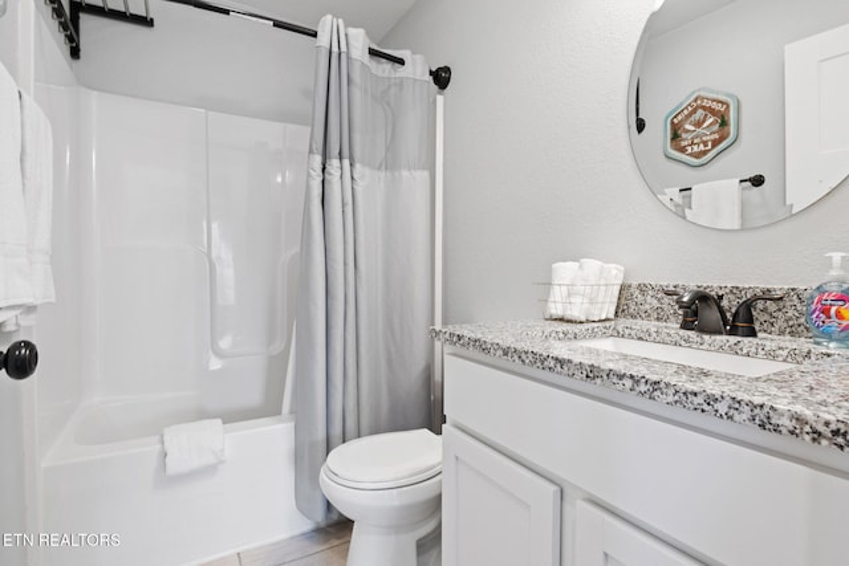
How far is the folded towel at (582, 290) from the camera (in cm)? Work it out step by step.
Edge pixels: (587, 258), (580, 321)
Actual size ≈ 16.9 cm
Size in the image = √((587 − 580)² + (321 − 258)²) = 63 px
Focal length ≈ 410 px
Depth = focal length × actual size ÷ size in the image = 410 × 16.9 ÷ 63 = 110.0 cm
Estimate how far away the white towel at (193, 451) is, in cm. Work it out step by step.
Edge pixels: (162, 447), (225, 447)
Actual size ≈ 21.4 cm
Size in the image = 225 − 162 = 63 px
Depth = focal length × actual size ÷ size in the image = 410 × 21.4 ÷ 63 = 139.3 cm
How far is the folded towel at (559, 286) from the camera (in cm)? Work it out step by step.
Edge pixels: (566, 261), (557, 319)
Actual size ≈ 16.2 cm
Size in the image = √((566 − 557)² + (319 − 261)²) = 59 px
Depth = focal length × actual size ÷ size in the image = 410 × 16.2 ÷ 59 = 112.6 cm
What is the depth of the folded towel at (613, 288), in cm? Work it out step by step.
Edge pixels: (616, 264), (610, 319)
Actual size ≈ 15.2 cm
Size in the image = √((616 − 610)² + (319 − 264)²) = 55 px
Depth = focal length × actual size ÷ size in the image = 410 × 15.2 ÷ 55 = 113.3 cm
